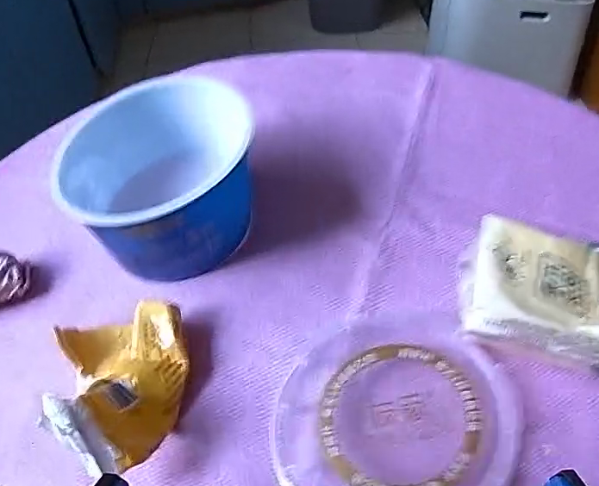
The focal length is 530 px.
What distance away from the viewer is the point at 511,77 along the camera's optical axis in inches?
42.61

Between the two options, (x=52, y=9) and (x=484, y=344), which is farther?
(x=52, y=9)

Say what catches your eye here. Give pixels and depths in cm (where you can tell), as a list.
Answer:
- clear lid [396, 447]
- round table [512, 150]: 25.1 cm

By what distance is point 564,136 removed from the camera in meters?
0.255

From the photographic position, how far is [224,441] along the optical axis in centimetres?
17.9

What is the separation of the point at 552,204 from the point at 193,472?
0.635ft

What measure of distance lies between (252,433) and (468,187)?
146mm

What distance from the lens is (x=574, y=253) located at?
0.195 meters

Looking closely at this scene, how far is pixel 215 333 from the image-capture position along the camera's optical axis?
205 millimetres

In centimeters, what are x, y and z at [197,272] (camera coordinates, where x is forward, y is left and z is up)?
(22.0, 4.3, -1.2)

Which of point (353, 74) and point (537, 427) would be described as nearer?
point (537, 427)

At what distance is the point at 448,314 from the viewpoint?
20.0 centimetres

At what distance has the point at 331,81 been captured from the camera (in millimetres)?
292

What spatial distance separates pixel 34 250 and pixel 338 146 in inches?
6.31

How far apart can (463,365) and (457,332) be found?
0.014 m

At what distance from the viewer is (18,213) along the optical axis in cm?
26.5

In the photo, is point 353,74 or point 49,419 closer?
point 49,419

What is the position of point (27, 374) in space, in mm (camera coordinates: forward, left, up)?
(204, 120, -52)
